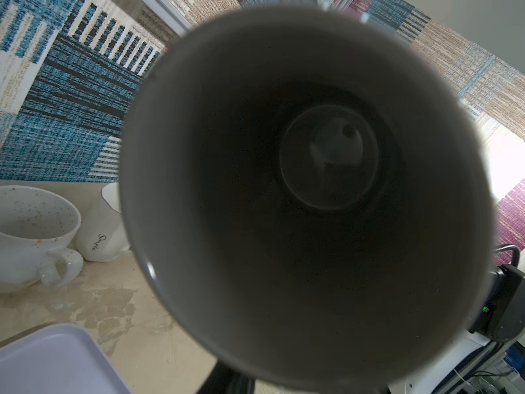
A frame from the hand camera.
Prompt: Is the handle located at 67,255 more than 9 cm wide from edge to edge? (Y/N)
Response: N

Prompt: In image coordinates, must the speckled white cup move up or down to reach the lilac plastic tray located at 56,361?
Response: down

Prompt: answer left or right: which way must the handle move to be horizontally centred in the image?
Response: right

